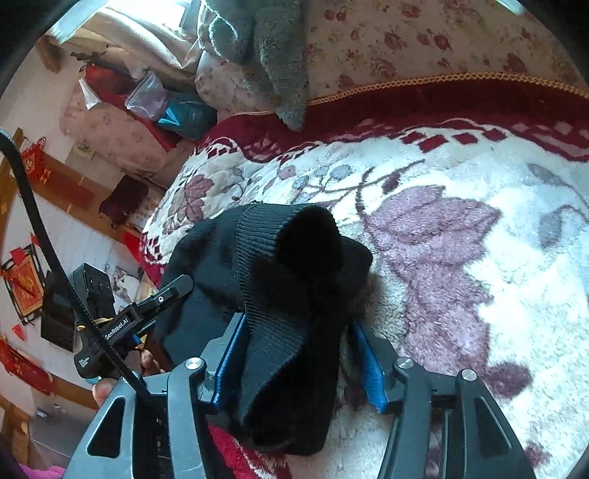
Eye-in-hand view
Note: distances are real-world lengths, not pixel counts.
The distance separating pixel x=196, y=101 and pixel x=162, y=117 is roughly 18.2 centimetres.
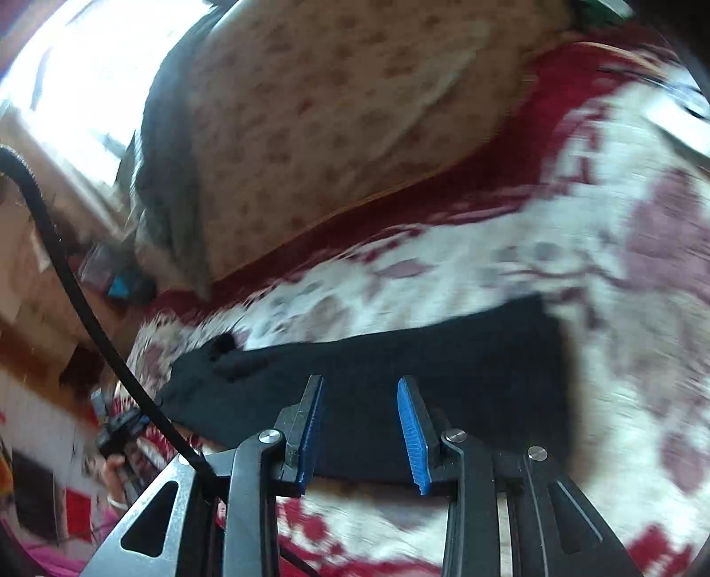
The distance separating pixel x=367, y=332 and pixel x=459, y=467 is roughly 19.2 centimetres.
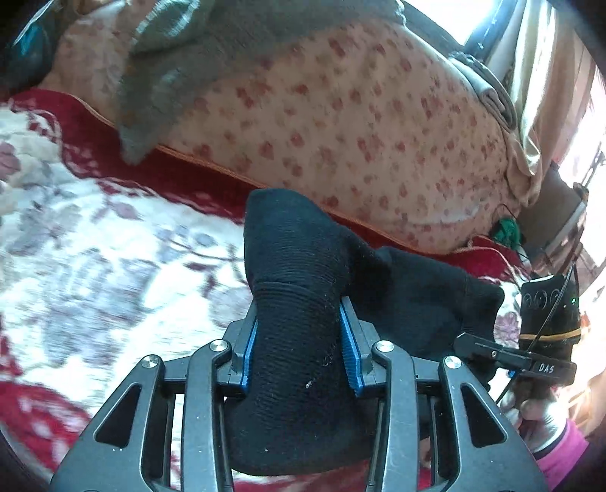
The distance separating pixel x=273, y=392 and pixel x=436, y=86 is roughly 65.5 centimetres.
